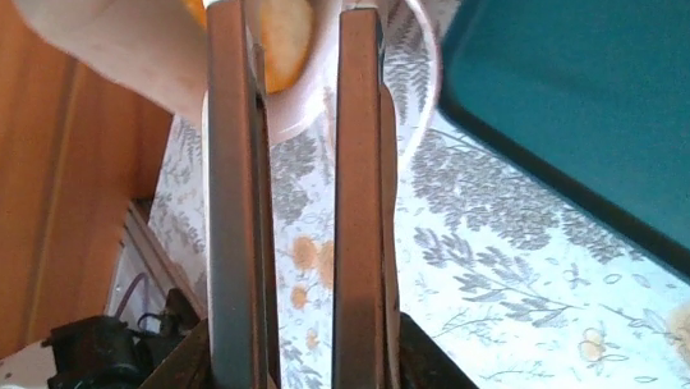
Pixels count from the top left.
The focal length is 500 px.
the on-screen vertical direction for getting the floral cloth at (578, 333) to the teal tray at (571, 45) is up
Carrying the teal tray at (571, 45) to the fake bread at (288, 15) means a horizontal move to the left in the frame.
The fake bread at (288, 15) is the target; the vertical direction the floral cloth at (578, 333) needs to travel in the image is up.
To sit at the horizontal centre of the frame, the floral cloth at (578, 333) should move left.
